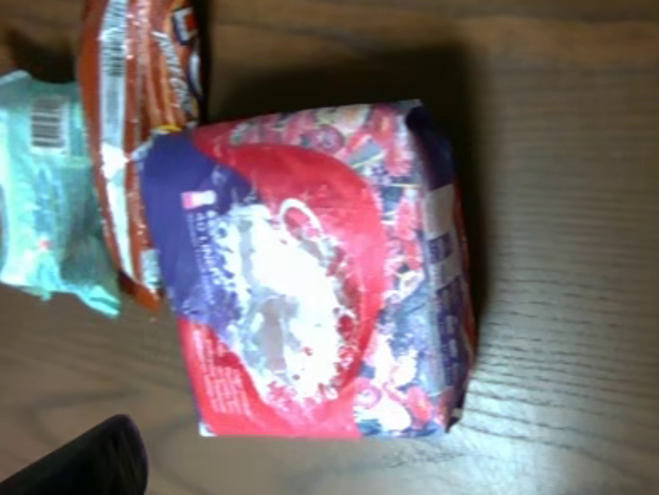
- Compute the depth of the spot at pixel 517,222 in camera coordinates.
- approx. 0.222 m
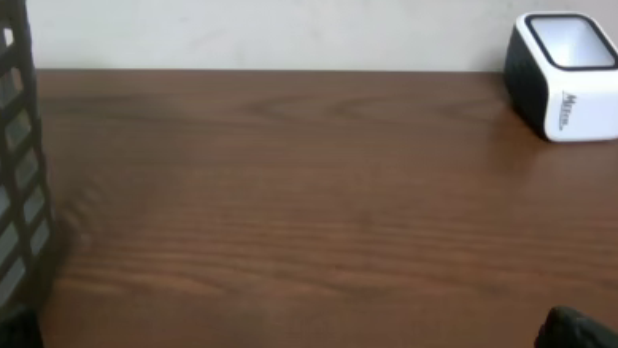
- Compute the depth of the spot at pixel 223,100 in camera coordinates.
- approx. 0.548 m
